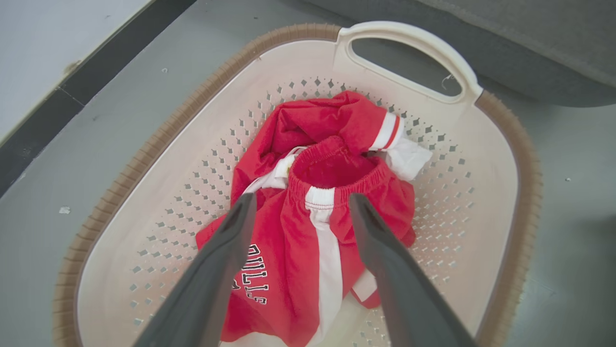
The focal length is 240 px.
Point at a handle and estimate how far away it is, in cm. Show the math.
Pixel: (403, 33)
Edges: (343, 28), (479, 85)
Apparent size = sqrt((479 - 343)^2 + (85 - 28)^2) = 147 px
True size: about 10.6 cm
Distance = focal length * true size / apparent size = 240 * 10.6 / 147 = 17.3 cm
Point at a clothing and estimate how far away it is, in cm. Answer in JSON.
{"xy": [304, 165], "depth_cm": 20.4}
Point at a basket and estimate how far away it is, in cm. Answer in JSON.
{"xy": [131, 252], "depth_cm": 16.2}
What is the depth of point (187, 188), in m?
0.193
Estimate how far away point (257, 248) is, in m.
0.199
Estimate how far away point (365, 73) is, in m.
0.200
